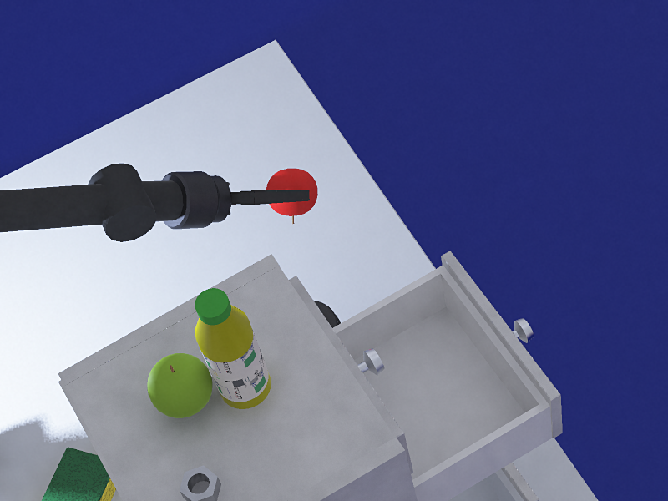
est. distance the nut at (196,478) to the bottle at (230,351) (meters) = 0.13
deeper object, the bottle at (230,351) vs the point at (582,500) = point at (582,500)
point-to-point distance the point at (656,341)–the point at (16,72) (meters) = 1.67
